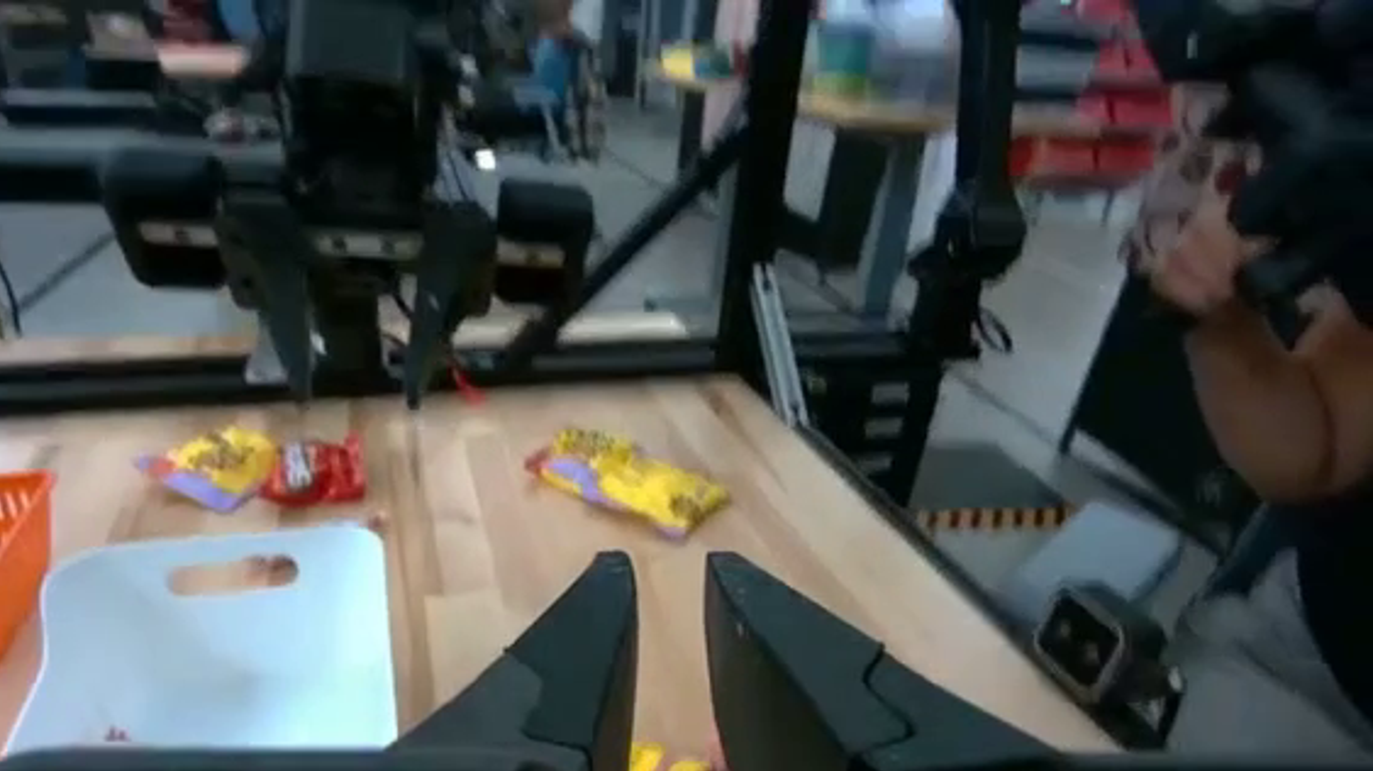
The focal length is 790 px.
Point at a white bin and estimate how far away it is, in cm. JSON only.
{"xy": [247, 669], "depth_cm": 38.4}
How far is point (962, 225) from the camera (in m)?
0.759
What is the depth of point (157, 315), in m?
3.120
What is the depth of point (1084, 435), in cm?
262.5
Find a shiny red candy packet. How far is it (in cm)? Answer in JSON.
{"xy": [318, 467], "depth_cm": 53.9}
